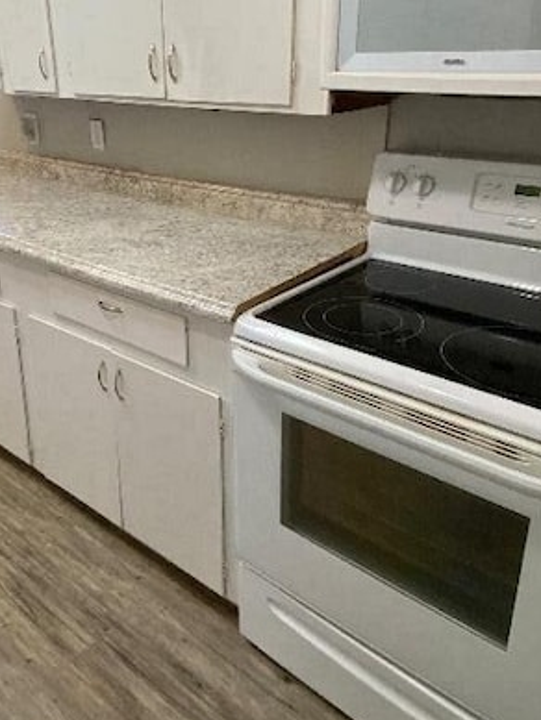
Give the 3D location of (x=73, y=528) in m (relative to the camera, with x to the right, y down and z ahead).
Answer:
(-0.66, 0.54, 2.11)

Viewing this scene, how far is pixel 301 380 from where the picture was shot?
1249mm

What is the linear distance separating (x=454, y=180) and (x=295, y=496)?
817 millimetres

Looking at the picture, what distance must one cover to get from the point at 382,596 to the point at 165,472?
639 millimetres

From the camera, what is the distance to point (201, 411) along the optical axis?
5.10 ft

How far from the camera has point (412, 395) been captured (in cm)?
113

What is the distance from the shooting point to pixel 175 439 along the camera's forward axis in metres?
1.64

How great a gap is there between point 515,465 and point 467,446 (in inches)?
2.9

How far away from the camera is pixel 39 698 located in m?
1.61

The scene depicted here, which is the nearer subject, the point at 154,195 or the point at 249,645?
the point at 249,645

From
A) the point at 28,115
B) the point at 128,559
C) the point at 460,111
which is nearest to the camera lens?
the point at 460,111

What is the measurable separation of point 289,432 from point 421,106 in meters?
0.88

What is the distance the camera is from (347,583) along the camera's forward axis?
4.62 feet

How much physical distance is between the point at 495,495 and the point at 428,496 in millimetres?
175

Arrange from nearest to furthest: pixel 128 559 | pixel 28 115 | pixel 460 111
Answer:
1. pixel 460 111
2. pixel 128 559
3. pixel 28 115

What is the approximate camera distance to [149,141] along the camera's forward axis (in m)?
2.14

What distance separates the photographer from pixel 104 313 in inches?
64.8

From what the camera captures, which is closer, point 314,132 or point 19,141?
point 314,132

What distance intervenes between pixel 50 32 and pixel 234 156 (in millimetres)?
711

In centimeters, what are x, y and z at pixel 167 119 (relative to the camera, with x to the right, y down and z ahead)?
(-36, -84, 205)

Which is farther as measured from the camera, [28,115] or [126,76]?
[28,115]

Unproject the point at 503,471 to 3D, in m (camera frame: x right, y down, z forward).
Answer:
(0.35, 0.16, 1.05)

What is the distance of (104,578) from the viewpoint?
1.94m
